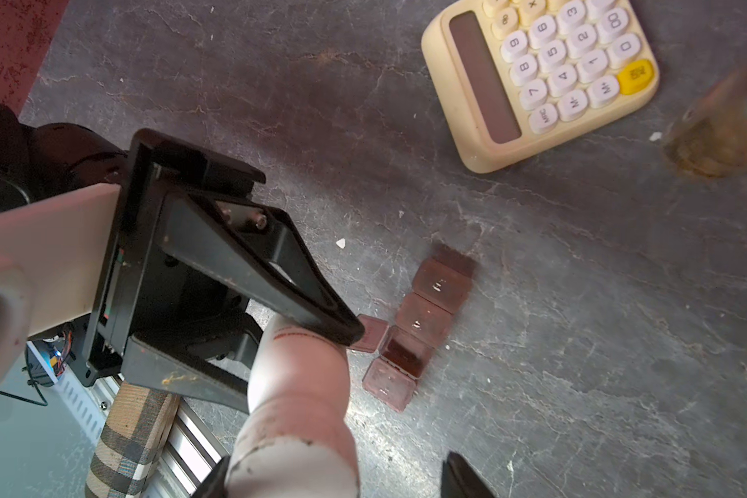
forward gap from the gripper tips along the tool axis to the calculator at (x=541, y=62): 22.4cm
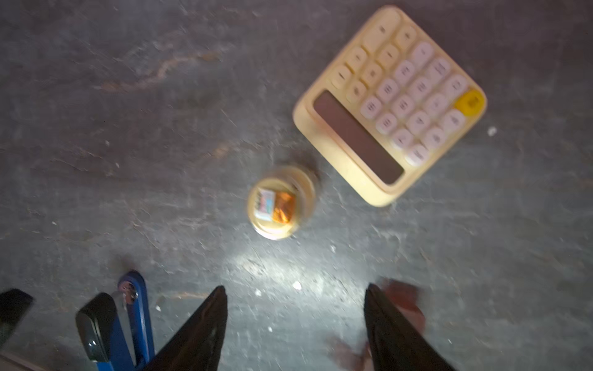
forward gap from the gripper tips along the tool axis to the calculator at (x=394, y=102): 13.1cm
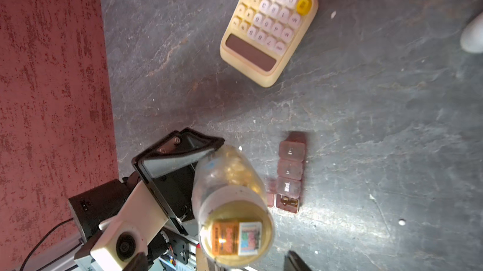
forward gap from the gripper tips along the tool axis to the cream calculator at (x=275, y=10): 29.7cm
